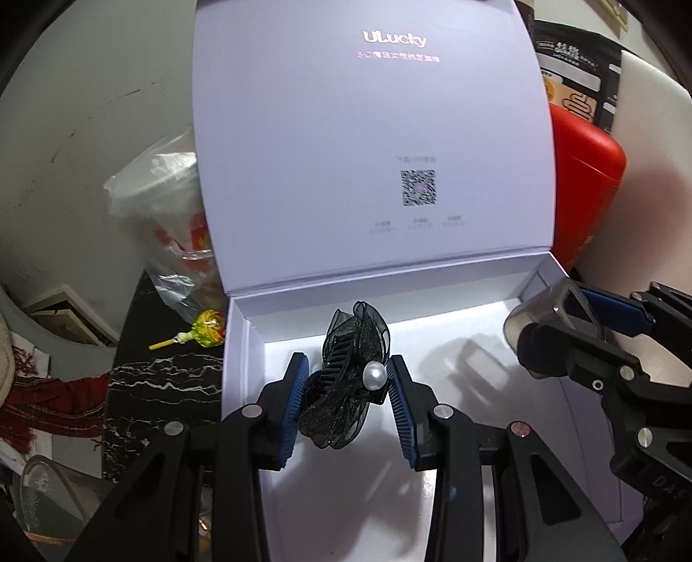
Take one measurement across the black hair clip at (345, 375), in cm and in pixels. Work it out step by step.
Physical size: about 2.8 cm
Edge pixels: (322, 367), (386, 391)
Size in pixels = sqrt((386 - 322)^2 + (391 - 367)^2) = 68 px
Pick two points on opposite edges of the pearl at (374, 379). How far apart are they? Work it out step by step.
Physical size: about 1.1 cm
Edge pixels: (374, 361), (374, 391)
Size in pixels = 391 - 361 = 30 px
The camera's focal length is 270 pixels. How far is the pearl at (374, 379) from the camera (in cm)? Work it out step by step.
Depth = focal length * physical size / size in pixels = 270 * 1.1 / 30 = 9.9 cm
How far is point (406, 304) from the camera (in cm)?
17.2
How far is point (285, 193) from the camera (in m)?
0.12
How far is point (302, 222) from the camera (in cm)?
13.0
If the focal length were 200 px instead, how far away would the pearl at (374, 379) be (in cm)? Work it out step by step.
Depth = focal length * physical size / size in pixels = 200 * 1.1 / 30 = 7.3 cm
